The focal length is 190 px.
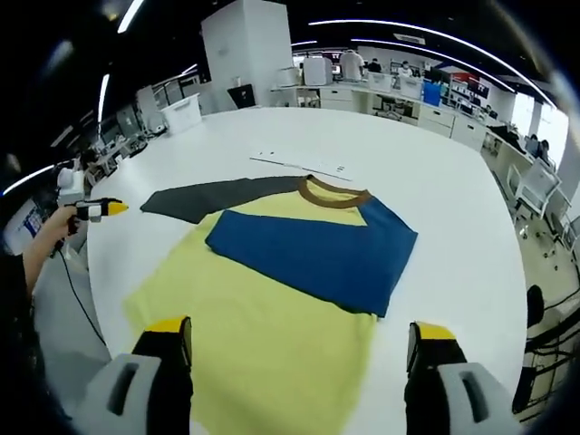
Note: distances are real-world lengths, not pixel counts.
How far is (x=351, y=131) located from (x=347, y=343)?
0.630m

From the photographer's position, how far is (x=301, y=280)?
0.778 feet

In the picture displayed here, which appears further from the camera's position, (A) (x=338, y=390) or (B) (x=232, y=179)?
(B) (x=232, y=179)

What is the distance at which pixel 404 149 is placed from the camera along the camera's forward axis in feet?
1.555

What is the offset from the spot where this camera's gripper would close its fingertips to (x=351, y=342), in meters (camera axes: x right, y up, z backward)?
(0.048, -0.065, -0.053)

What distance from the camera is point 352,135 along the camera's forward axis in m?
0.553

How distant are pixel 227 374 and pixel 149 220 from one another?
0.400 m

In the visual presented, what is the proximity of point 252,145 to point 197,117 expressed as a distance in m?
0.869

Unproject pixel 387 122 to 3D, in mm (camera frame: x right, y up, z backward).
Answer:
(385, 472, -654)

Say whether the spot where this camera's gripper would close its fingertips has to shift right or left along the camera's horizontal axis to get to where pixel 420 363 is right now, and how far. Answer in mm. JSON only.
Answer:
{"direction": "right", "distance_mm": 44}

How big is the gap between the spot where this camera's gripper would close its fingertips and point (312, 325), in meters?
0.089

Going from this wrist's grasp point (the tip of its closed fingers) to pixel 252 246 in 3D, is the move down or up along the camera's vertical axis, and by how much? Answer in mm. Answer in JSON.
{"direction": "up", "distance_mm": 36}

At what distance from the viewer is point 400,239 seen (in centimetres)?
25.8

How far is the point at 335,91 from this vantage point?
170.4cm

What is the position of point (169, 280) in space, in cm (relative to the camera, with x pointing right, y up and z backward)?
(-20.8, -7.7, -25.3)

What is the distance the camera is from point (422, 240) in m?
0.261

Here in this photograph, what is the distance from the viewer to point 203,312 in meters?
0.218

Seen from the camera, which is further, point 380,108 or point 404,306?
point 380,108

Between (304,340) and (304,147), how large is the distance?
1.589ft

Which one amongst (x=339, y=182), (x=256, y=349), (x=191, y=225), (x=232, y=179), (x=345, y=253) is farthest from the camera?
(x=232, y=179)

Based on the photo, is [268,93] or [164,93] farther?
[164,93]

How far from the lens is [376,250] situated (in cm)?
25.1

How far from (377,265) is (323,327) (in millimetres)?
106

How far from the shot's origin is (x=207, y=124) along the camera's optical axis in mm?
943

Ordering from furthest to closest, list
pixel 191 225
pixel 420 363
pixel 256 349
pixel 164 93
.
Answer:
pixel 164 93, pixel 191 225, pixel 256 349, pixel 420 363

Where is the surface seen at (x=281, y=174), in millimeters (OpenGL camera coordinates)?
(-36, 132, -416)

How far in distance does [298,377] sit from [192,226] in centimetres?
31.6
